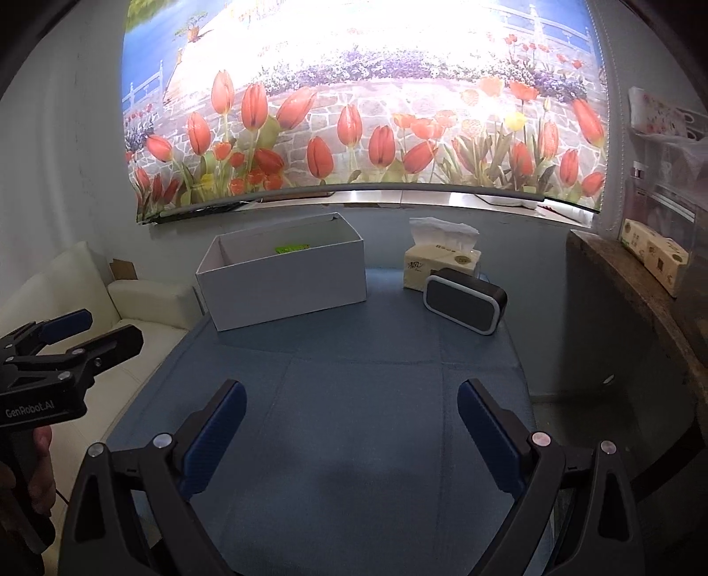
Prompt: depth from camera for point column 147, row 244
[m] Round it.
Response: 0.87 m

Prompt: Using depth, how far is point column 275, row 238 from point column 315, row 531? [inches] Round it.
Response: 22 in

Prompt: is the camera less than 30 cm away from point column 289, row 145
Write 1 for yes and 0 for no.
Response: 0

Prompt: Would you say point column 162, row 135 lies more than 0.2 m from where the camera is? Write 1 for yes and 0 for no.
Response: 1

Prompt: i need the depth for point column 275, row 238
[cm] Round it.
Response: 60 cm

